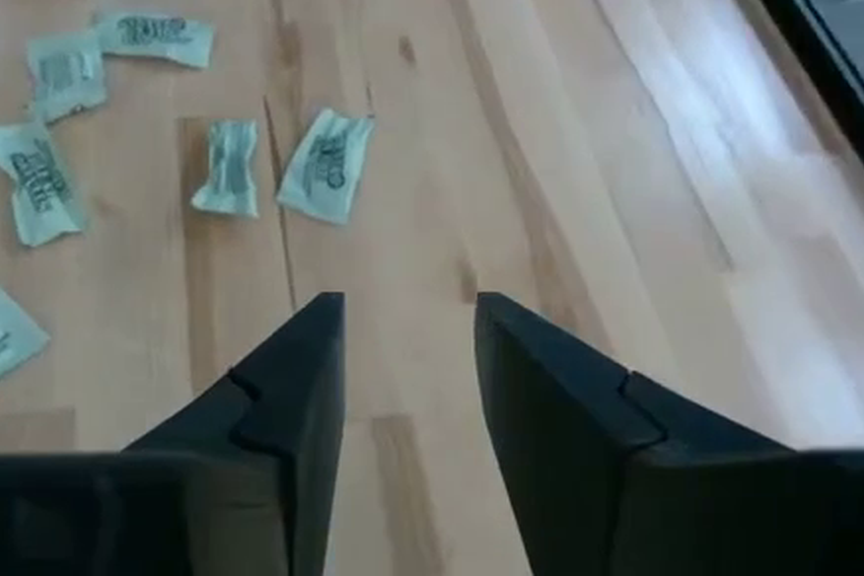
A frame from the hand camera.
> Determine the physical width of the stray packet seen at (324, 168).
Just about 3.4 centimetres.
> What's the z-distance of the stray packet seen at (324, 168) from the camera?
That's 30.8 centimetres.
